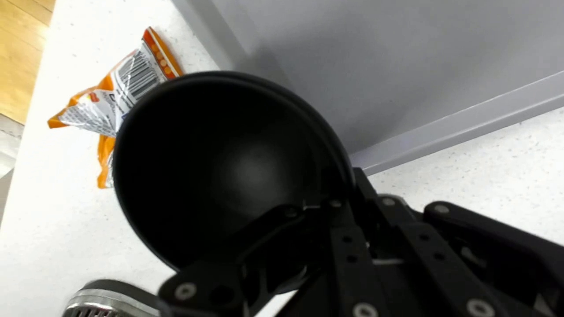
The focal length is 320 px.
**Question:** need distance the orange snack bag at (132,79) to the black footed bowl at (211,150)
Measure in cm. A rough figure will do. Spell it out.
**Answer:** nine centimetres

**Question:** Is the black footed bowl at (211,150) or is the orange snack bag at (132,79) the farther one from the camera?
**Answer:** the orange snack bag

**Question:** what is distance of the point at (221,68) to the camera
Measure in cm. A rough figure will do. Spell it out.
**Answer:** twenty-five centimetres

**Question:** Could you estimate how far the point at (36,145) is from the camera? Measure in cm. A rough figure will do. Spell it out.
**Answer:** thirty-three centimetres

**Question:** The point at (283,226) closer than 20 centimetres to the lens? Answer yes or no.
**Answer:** yes

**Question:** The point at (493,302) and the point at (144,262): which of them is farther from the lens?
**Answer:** the point at (144,262)

